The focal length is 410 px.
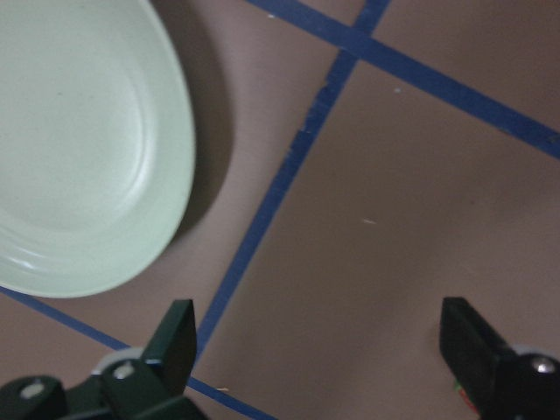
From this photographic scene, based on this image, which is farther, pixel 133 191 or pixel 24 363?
pixel 24 363

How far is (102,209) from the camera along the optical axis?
0.228 meters

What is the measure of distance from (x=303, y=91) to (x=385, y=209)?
0.241 ft

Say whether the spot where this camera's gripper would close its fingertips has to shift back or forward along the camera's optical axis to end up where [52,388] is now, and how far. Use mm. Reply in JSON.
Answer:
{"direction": "back", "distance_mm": 65}

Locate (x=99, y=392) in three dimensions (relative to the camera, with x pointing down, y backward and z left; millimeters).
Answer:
(42, -93, 43)

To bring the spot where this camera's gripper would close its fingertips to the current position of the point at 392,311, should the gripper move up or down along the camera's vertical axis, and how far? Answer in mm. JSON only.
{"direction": "down", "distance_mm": 21}

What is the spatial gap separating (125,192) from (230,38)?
0.099m

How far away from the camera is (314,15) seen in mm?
181

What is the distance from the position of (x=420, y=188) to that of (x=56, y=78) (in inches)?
7.35

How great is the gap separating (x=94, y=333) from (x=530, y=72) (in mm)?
285

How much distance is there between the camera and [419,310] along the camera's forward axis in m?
0.236

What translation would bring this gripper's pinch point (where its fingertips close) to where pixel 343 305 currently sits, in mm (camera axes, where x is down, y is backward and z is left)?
(18, -80, -22)

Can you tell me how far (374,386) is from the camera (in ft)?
0.857

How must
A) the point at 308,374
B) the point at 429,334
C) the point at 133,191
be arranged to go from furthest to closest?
1. the point at 308,374
2. the point at 429,334
3. the point at 133,191

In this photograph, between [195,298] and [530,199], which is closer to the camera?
[530,199]

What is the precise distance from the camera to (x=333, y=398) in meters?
0.268

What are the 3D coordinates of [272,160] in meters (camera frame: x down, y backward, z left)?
(-0.025, -0.208, 0.007)

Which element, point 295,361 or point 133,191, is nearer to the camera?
point 133,191

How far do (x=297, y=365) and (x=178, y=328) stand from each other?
15.4cm

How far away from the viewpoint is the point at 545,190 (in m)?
0.202

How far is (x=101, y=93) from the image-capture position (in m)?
0.201

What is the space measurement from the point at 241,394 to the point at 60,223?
0.157 m

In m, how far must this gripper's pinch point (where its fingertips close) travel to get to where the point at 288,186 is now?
0.075

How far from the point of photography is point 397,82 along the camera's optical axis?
188 millimetres

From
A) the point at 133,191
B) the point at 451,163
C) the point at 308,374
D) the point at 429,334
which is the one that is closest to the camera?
the point at 451,163

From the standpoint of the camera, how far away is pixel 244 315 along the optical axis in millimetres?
248

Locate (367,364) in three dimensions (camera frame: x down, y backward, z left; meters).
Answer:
(0.097, -0.255, -0.050)
